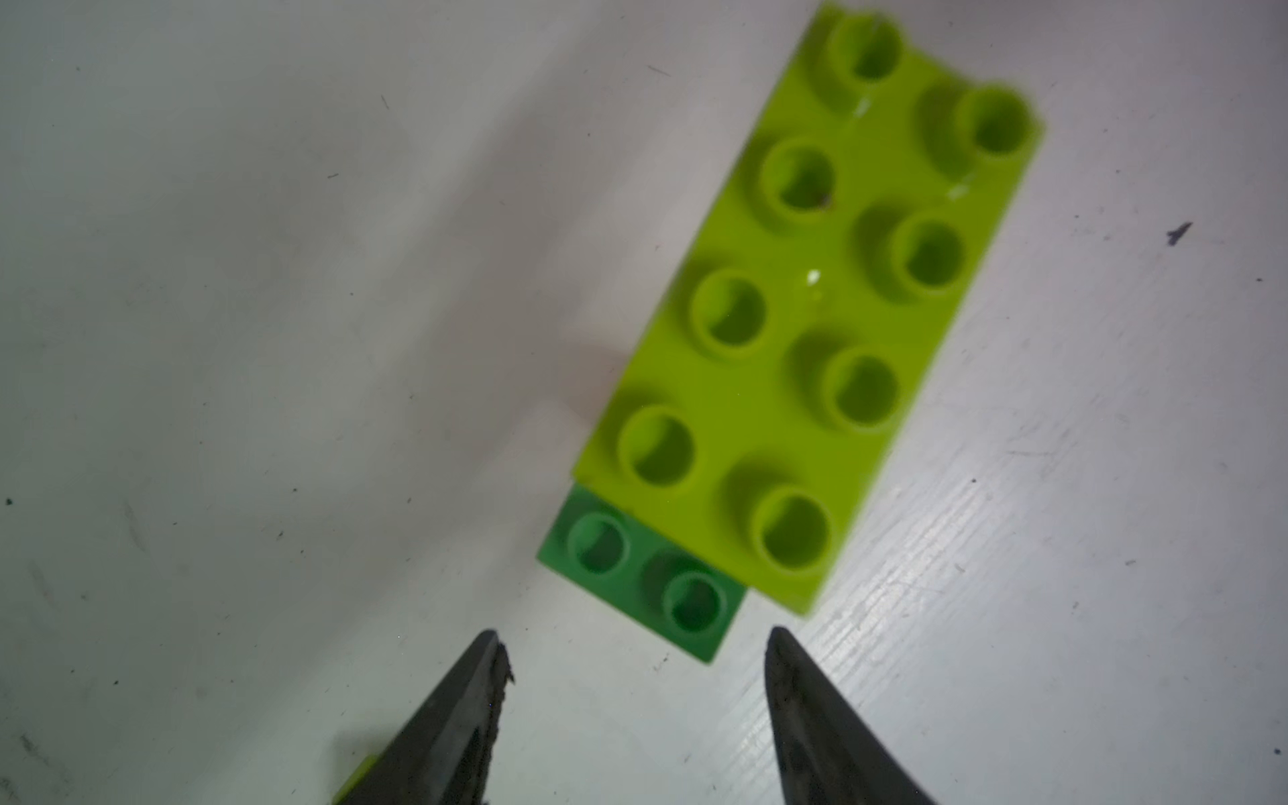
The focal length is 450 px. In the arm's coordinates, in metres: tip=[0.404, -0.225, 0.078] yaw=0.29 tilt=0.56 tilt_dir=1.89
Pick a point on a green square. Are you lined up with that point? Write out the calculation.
Green square: pixel (691, 610)
Going straight down, the gripper lands at: (642, 562)
Offset right in the image: about 0.009 m
Offset up in the image: about 0.017 m (measured in the arm's xy plane; from this camera angle, the point appears below the landing spot)
Image right, in the arm's axes = (cos(yaw), sin(yaw)) = (cos(0.29), sin(0.29)) = (0.958, 0.286)
Image up, in the arm's axes = (-sin(yaw), cos(yaw)) = (-0.286, 0.958)
Move = offset right * image right + offset up * image up = 0.009 * (0.958, 0.286) + 0.017 * (-0.286, 0.958) = (0.004, 0.019) m
Goal = tip + move = (0.404, -0.225) + (0.004, 0.019) = (0.408, -0.206) m
Distance to move = sqrt(0.004^2 + 0.019^2) = 0.019 m
Lined up (within 0.02 m)? 0.019 < 0.02, so yes
